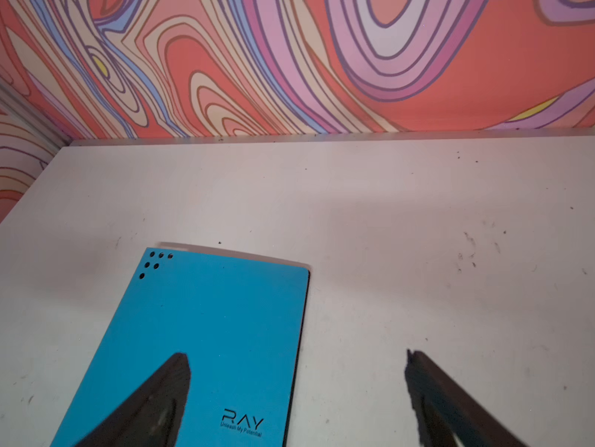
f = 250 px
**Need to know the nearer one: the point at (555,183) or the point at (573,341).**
point at (573,341)

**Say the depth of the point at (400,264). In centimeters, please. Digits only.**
29

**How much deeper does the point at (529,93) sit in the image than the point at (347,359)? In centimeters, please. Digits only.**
8

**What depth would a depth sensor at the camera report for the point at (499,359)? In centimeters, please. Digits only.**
23

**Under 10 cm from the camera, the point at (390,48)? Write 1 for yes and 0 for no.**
0

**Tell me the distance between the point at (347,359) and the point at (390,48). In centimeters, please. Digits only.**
36

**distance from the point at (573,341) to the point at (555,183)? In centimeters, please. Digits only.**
17

